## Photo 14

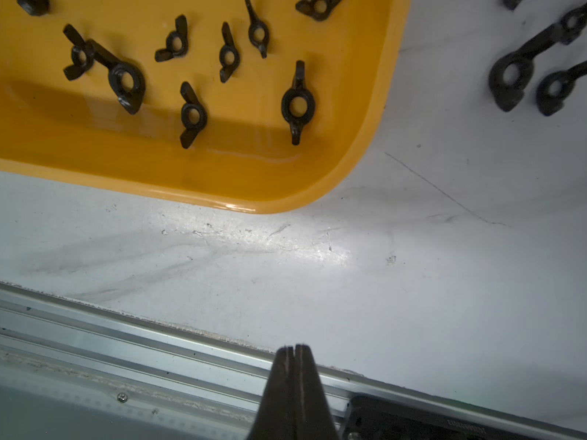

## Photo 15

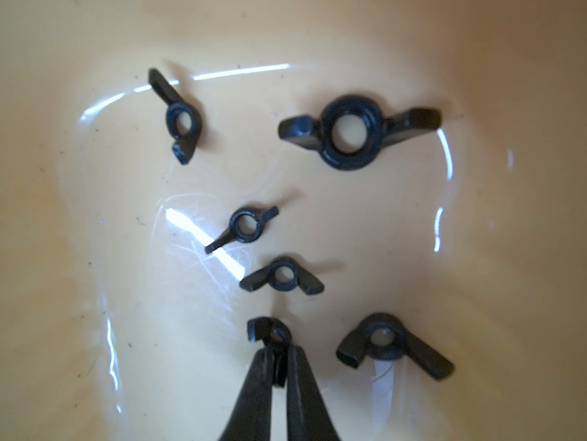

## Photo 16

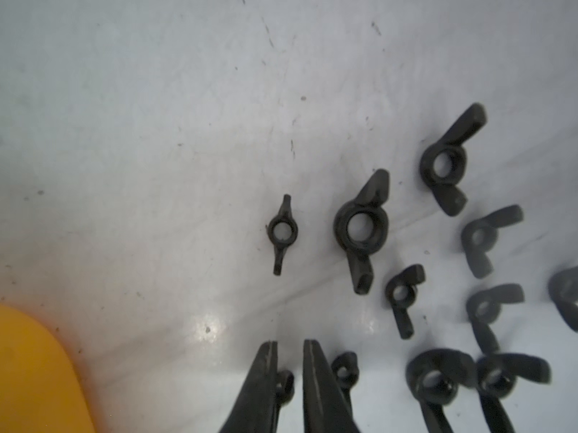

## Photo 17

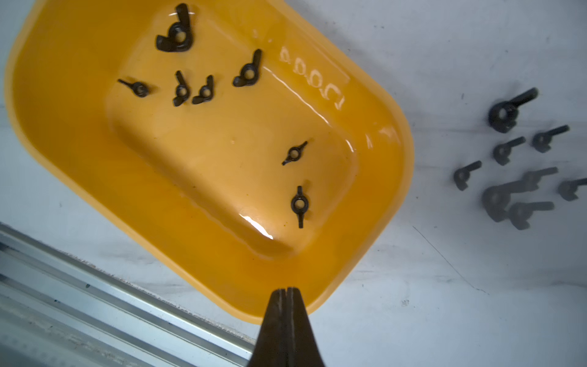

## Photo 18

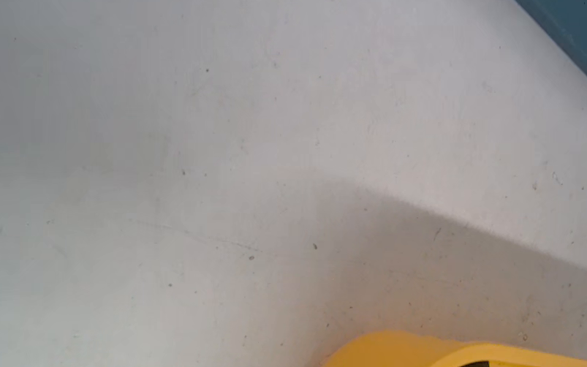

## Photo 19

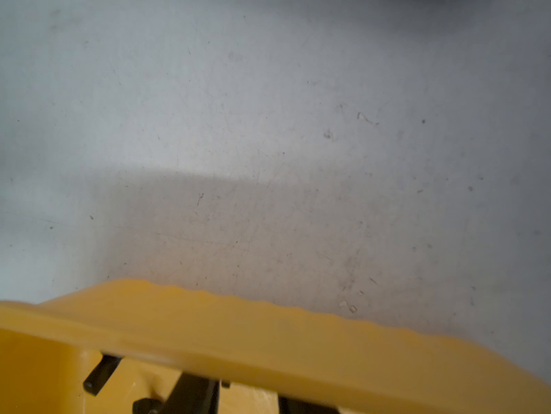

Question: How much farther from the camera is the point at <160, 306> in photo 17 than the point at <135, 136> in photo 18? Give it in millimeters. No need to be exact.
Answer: 37mm

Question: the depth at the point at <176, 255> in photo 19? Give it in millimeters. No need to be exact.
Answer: ~119mm

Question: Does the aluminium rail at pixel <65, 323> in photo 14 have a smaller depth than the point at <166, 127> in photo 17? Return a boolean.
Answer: False

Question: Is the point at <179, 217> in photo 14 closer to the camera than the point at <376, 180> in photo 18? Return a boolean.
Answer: True

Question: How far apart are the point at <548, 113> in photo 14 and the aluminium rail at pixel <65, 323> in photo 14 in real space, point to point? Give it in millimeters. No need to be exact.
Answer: ~387mm

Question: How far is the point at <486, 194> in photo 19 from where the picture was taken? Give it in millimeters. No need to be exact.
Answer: ~113mm

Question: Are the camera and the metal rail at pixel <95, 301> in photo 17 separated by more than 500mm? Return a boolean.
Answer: False

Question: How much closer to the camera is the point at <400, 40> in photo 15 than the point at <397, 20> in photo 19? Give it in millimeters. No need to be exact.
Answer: 39mm

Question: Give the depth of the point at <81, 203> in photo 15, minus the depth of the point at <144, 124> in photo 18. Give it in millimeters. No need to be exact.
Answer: -76mm

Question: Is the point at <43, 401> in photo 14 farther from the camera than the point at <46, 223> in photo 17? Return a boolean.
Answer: True

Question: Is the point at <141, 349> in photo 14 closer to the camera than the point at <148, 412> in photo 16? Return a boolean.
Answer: False

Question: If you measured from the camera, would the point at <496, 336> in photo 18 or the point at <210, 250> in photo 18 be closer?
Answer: The point at <210, 250> in photo 18

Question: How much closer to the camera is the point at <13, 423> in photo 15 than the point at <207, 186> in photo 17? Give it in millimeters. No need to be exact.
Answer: 115mm

